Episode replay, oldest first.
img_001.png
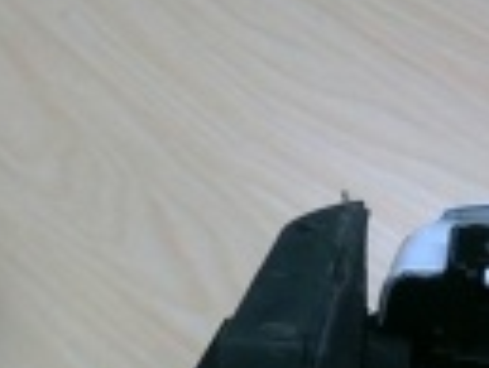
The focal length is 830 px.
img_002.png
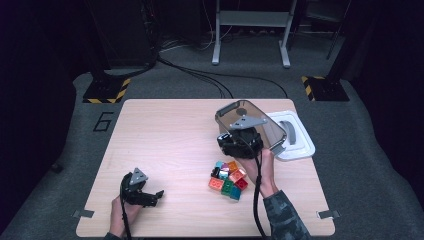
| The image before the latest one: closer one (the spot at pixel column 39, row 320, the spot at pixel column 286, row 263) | the spot at pixel column 286, row 263 |
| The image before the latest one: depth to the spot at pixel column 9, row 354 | 36 centimeters |
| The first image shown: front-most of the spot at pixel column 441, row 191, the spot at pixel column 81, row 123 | the spot at pixel column 441, row 191 |
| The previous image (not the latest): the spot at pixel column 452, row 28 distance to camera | 44 centimeters |
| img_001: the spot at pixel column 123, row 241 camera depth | 38 centimeters |
